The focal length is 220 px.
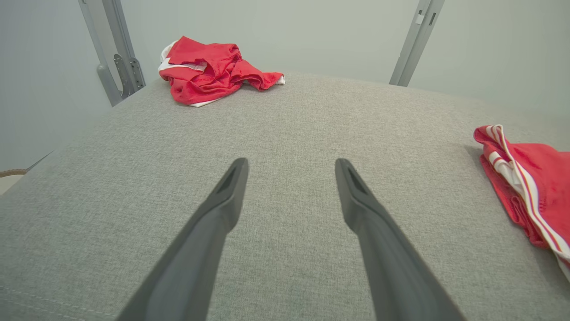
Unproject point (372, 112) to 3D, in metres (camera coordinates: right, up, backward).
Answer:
(0.131, 0.064, -0.326)

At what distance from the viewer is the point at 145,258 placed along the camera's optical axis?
0.16 m

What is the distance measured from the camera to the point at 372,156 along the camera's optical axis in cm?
24.9

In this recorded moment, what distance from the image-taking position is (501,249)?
0.18 metres

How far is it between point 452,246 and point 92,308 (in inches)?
10.69

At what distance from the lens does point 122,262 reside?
153mm

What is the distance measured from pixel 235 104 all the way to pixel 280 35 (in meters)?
0.48

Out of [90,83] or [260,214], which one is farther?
[90,83]

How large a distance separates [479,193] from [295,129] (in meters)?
0.21

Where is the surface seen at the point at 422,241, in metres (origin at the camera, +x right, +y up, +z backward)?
(0.116, -0.073, -0.182)

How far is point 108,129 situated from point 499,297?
412 mm

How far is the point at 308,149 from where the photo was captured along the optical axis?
24.9 centimetres

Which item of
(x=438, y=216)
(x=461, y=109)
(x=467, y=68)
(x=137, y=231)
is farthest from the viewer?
(x=467, y=68)

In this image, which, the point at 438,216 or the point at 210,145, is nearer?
the point at 438,216

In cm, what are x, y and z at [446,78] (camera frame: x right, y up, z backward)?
(55.1, 26.2, -72.7)

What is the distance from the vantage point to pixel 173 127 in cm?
25.9

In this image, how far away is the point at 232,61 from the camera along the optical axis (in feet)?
1.26

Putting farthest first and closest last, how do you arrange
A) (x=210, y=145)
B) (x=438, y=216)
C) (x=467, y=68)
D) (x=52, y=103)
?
(x=467, y=68) > (x=52, y=103) > (x=210, y=145) > (x=438, y=216)

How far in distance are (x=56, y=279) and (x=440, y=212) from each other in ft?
1.02

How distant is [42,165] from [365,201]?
11.77 inches

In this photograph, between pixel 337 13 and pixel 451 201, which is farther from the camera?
pixel 337 13

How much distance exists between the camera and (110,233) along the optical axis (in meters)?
0.17

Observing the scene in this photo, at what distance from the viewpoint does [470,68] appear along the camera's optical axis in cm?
69.5
